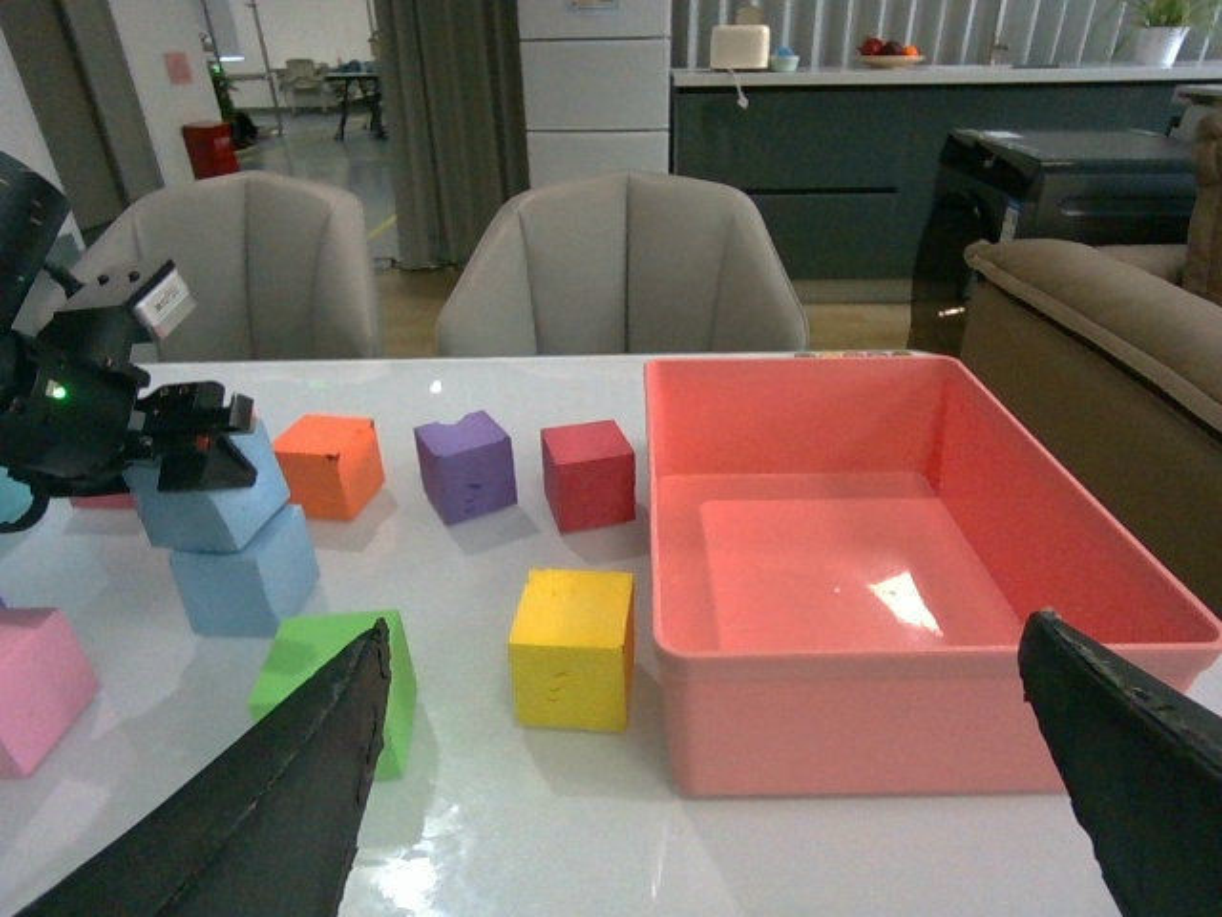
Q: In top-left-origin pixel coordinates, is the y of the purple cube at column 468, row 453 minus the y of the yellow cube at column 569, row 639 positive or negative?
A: negative
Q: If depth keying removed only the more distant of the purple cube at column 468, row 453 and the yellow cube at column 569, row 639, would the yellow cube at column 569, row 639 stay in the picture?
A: yes
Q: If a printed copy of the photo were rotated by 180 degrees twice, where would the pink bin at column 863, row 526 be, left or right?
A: right
